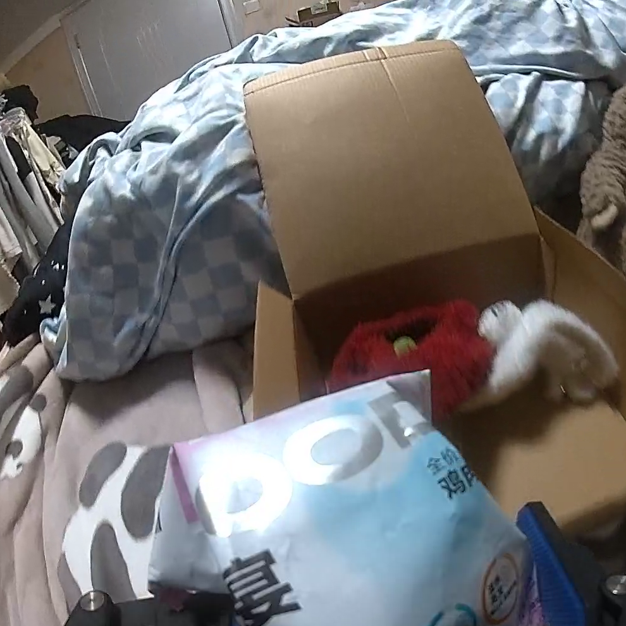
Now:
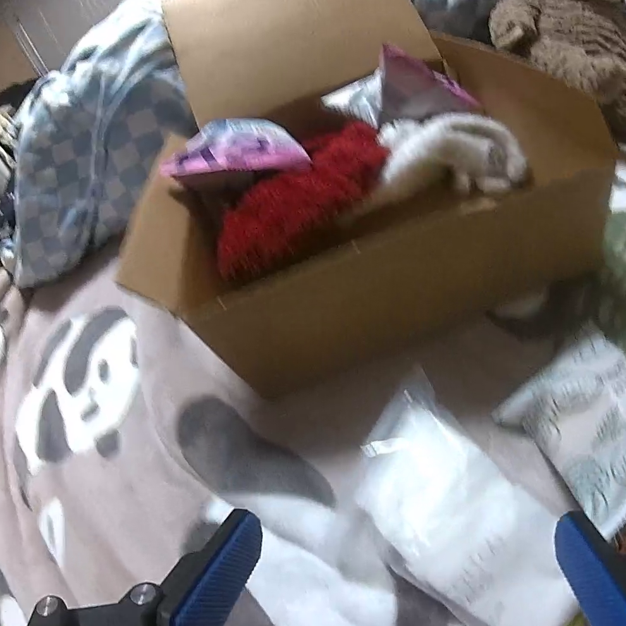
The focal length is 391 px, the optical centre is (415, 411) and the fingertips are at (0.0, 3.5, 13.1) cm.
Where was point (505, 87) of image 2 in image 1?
[600, 286]
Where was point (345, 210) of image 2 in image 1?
[453, 409]
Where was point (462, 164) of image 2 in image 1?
[557, 368]
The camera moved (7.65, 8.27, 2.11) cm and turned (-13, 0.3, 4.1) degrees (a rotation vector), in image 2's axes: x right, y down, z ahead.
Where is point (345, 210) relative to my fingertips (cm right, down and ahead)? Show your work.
Match in image 1: (453, 409)
Lens distortion: too large to triangulate
Estimated depth ≈ 21.6 cm
Right of the camera ≈ -4.3 cm
Down from the camera ≈ -12.4 cm
Offset = (right, down, depth) − fingertips = (-4.3, -12.4, 21.6) − (0.0, 3.5, 13.1) = (-4.3, -15.9, 8.5) cm
Between the fingers? no
